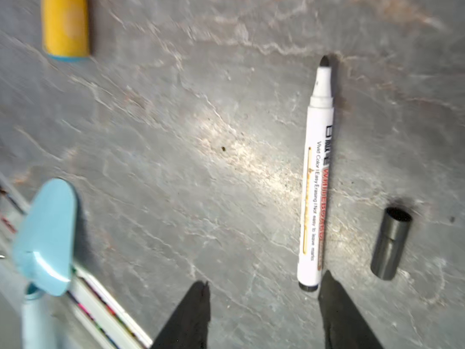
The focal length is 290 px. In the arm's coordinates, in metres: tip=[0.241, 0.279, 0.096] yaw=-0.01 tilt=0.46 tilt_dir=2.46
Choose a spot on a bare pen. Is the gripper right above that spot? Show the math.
Bare pen: pixel (316, 174)
Where the gripper would land: (308, 206)
Error right in the picture ≈ 0.005 m
Error up in the picture ≈ 0.017 m
Picture right, in the arm's axes = (cos(yaw), sin(yaw)) = (cos(-0.01), sin(-0.01)) = (1.000, -0.010)
Picture up, in the arm's axes = (-sin(yaw), cos(yaw)) = (0.010, 1.000)
Move = error right * picture right + error up * picture up = 0.005 * (1.000, -0.010) + 0.017 * (0.010, 1.000) = (0.005, 0.017) m
Target = tip + move = (0.241, 0.279) + (0.005, 0.017) = (0.246, 0.296) m
Length of the move = sqrt(0.005^2 + 0.017^2) = 0.018 m
Lined up (within 0.02 m)? 0.018 < 0.02, so yes
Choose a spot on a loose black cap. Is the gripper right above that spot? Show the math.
Loose black cap: pixel (392, 243)
Where the gripper would land: (308, 206)
Error right in the picture ≈ 0.044 m
Error up in the picture ≈ -0.014 m
Picture right, in the arm's axes = (cos(yaw), sin(yaw)) = (cos(-0.01), sin(-0.01)) = (1.000, -0.010)
Picture up, in the arm's axes = (-sin(yaw), cos(yaw)) = (0.010, 1.000)
Move = error right * picture right + error up * picture up = 0.044 * (1.000, -0.010) + (-0.014) * (0.010, 1.000) = (0.044, -0.014) m
Target = tip + move = (0.241, 0.279) + (0.044, -0.014) = (0.285, 0.265) m
Length of the move = sqrt(0.044^2 + (-0.014)^2) = 0.046 m
Lined up (within 0.02 m)? 0.046 >= 0.02, so no
